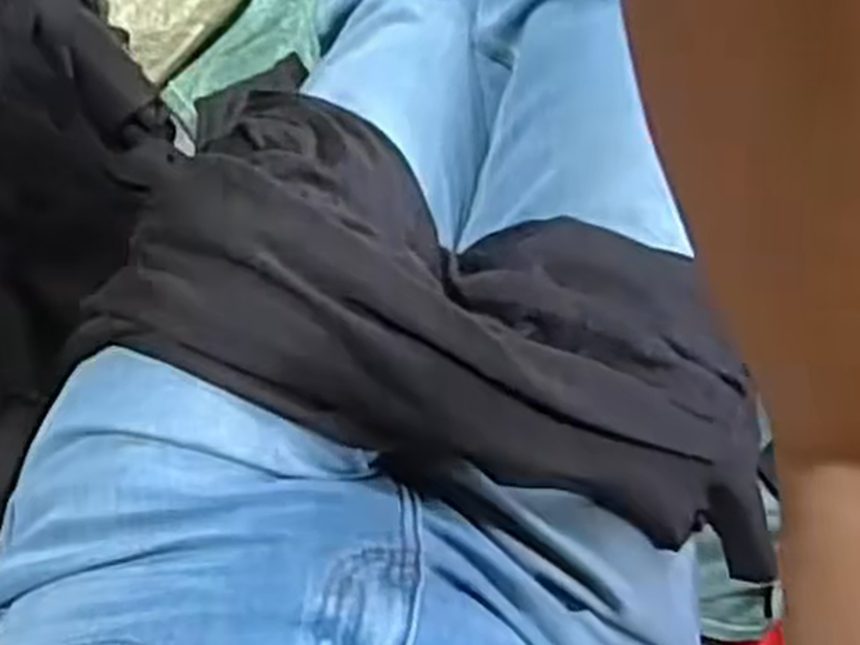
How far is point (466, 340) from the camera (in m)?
0.47
